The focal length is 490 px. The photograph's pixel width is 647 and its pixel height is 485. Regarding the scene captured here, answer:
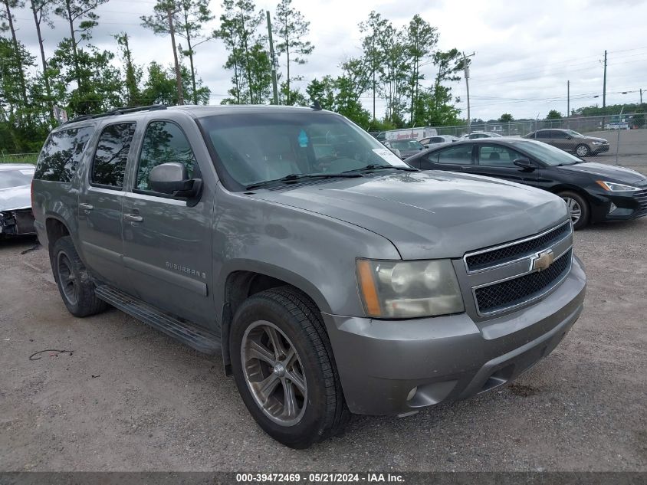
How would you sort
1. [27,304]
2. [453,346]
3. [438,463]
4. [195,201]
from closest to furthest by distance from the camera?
[453,346] → [438,463] → [195,201] → [27,304]

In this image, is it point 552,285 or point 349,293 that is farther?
point 552,285

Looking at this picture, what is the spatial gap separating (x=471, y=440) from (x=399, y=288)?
3.77 ft

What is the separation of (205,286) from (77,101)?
138 ft

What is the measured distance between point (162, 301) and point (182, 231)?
2.34 ft

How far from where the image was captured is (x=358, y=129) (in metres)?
4.07

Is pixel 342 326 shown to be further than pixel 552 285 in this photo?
No

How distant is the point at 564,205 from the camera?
3.03 metres

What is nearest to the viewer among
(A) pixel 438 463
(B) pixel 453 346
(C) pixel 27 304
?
(B) pixel 453 346

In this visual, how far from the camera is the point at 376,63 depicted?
5396 cm

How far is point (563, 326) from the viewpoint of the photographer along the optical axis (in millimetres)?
2620

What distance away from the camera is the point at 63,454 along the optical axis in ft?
9.08

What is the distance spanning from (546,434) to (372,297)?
55.6 inches

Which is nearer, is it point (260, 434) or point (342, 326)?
point (342, 326)

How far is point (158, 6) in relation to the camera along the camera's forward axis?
3729 cm

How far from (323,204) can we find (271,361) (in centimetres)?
91

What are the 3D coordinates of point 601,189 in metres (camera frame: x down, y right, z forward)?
(-0.82, 4.33, 7.59)

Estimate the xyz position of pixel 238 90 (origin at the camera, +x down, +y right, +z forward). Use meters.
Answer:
(-14.85, -8.29, 47.73)

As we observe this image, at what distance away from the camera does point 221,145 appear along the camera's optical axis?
10.3 feet

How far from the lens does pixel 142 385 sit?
11.6 feet

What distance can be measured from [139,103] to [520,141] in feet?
137

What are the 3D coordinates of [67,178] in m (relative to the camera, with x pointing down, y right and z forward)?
(-0.61, -2.44, 4.65)

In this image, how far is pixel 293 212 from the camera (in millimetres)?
2473
